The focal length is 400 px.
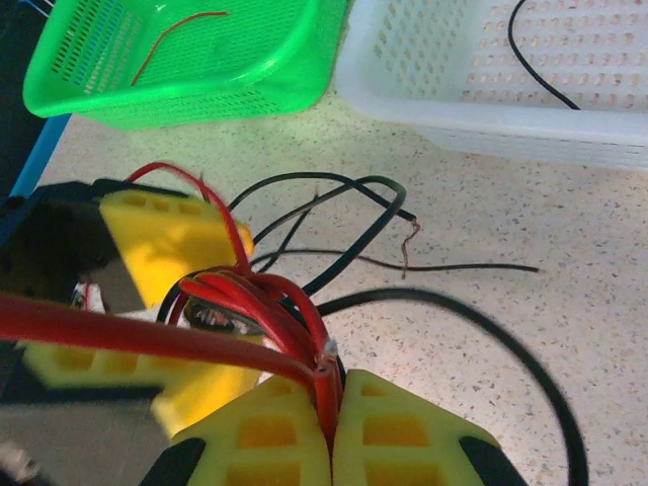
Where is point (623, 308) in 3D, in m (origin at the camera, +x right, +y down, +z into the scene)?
(0.173, 0.035, 0.227)

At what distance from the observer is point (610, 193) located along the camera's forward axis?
24.7cm

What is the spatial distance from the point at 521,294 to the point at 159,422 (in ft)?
0.749

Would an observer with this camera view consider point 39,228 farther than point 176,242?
No

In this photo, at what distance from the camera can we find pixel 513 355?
0.799 feet

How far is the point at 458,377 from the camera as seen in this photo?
0.254 metres

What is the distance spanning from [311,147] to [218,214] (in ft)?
0.666

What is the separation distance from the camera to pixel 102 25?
49.2 cm

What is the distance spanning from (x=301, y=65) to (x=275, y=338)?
0.913 feet

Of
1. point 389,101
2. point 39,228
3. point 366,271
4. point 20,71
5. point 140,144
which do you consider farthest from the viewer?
point 20,71

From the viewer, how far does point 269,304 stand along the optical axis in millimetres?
92

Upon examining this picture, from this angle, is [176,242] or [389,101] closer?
[176,242]

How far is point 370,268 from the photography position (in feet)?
0.990

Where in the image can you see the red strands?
(273, 304)

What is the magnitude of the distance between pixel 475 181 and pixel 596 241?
8.6 cm

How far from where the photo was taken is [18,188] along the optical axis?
590mm

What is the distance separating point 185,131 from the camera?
44.7 cm

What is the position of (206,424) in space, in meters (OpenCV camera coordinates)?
(-0.020, 0.030, 0.067)
